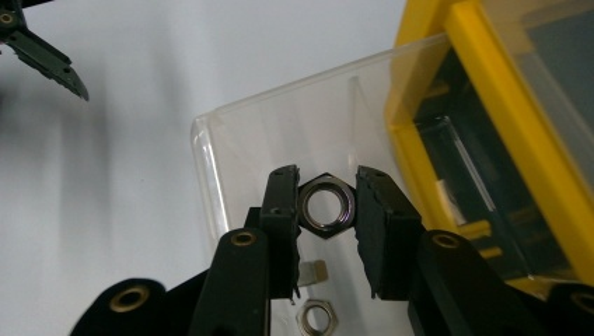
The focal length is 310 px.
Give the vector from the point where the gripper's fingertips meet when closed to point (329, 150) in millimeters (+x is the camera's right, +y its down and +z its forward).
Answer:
(14, -19, 101)

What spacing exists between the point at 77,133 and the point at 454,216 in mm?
307

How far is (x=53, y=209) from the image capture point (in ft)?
0.815

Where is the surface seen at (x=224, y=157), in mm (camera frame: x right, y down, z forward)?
(-33, -5, 142)

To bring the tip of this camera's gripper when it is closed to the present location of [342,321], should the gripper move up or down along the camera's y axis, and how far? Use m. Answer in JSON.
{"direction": "down", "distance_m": 0.093}

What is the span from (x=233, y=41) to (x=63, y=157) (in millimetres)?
180

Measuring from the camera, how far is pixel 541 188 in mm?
102

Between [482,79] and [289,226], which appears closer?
[289,226]

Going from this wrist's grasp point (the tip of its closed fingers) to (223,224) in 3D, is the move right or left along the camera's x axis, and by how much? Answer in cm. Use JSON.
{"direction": "left", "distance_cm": 3.9}

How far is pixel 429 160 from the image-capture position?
193 millimetres

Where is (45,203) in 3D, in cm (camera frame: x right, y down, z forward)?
(-20.8, 3.0, 25.1)

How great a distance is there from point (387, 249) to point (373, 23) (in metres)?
0.245

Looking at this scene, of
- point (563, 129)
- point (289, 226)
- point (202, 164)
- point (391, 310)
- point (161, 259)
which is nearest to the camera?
point (289, 226)

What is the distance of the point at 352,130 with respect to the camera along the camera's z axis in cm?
19.6

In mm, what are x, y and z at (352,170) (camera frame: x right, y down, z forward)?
(40, 2, 219)

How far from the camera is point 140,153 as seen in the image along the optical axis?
0.835 feet

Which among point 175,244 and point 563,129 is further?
point 175,244

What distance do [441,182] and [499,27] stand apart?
100 mm

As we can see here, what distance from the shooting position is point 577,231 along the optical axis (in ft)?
0.305

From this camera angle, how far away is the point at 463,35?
0.118 metres

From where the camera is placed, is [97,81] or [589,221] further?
[97,81]

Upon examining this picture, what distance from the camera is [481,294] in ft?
0.171

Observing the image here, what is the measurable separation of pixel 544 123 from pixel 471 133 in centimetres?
8.9

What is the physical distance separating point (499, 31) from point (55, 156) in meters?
0.326

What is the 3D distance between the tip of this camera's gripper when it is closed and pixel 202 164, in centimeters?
5.5

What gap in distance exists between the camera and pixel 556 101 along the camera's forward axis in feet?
0.319

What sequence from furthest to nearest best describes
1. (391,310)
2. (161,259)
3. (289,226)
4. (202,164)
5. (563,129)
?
1. (161,259)
2. (391,310)
3. (202,164)
4. (563,129)
5. (289,226)
